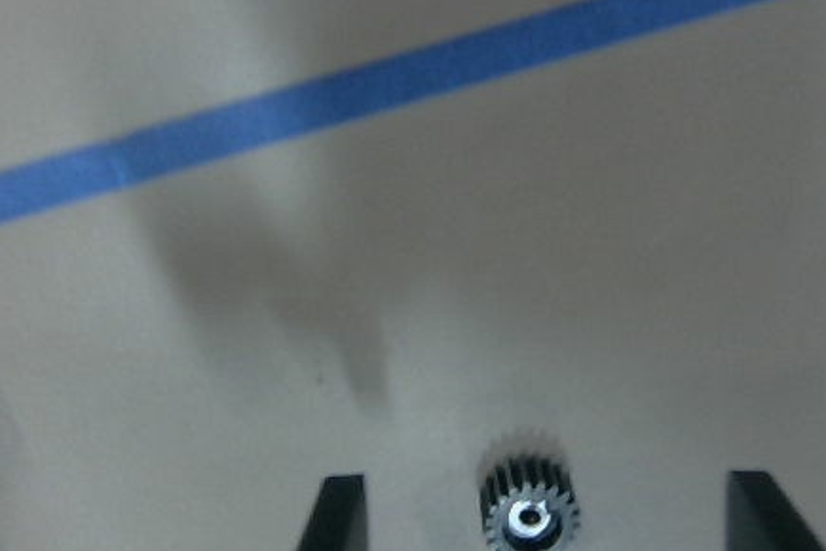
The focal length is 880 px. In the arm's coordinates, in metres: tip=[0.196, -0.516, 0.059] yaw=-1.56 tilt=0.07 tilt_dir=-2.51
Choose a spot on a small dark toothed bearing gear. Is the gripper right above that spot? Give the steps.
Small dark toothed bearing gear: pixel (528, 500)
Where the gripper would land: (520, 401)
Error right in the picture ≈ 0.001 m
Error up in the picture ≈ -0.023 m
Picture right, in the arm's axes = (cos(yaw), sin(yaw)) = (cos(-1.56), sin(-1.56)) = (0.011, -1.000)
Picture up, in the arm's axes = (-sin(yaw), cos(yaw)) = (1.000, 0.011)
Move = error right × picture right + error up × picture up = 0.001 × (0.011, -1.000) + (-0.023) × (1.000, 0.011) = (-0.023, -0.001) m
Target = tip + move = (0.196, -0.516) + (-0.023, -0.001) = (0.173, -0.517) m
Length of the move = √((-0.023)² + (-0.001)²) = 0.023 m
Lined up (within 0.02 m)? 0.023 ≥ 0.02, so no
